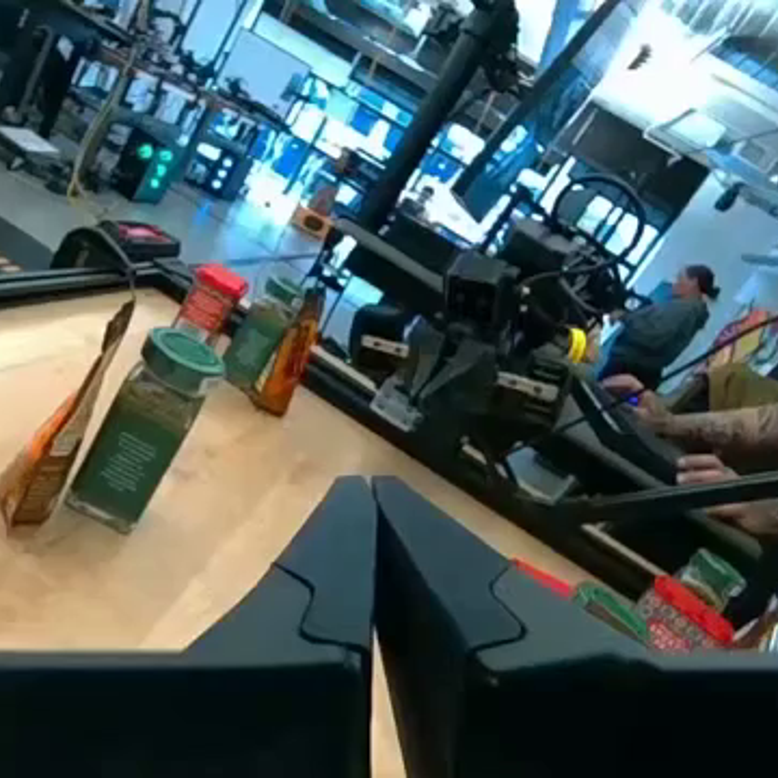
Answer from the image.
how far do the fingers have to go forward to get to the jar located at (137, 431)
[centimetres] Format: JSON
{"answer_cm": 24.7}
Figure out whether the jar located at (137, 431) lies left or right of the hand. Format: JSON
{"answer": "left"}
